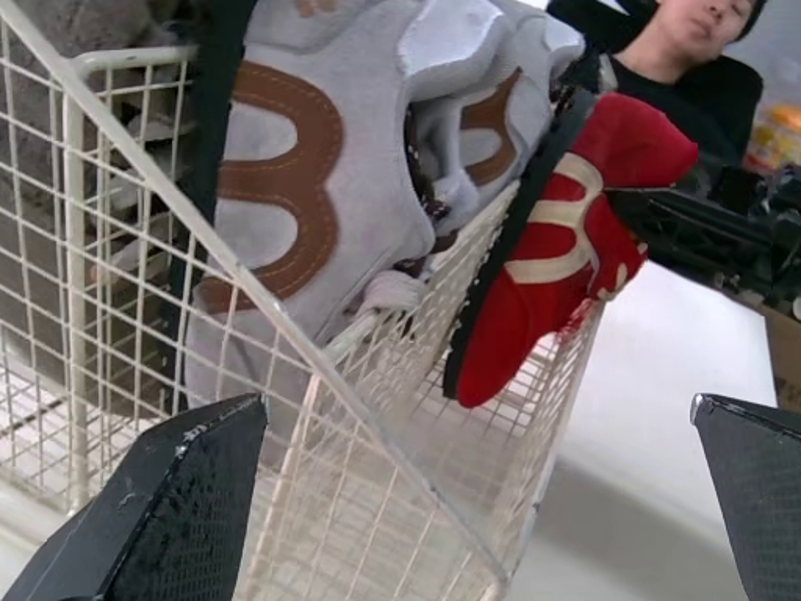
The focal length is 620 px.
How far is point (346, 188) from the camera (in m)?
0.15
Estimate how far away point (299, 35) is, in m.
0.15
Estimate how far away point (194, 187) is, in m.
0.16
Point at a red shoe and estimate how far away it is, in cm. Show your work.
Location: (567, 252)
Edge pixels: (493, 396), (644, 103)
Size in the image = √((644 − 493)² + (396 − 103)²) = 330 px
Physical size ≈ 15.6 cm
Distance from the camera = focal length × physical size ÷ size in the image = 620 × 15.6 ÷ 330 = 29.3 cm
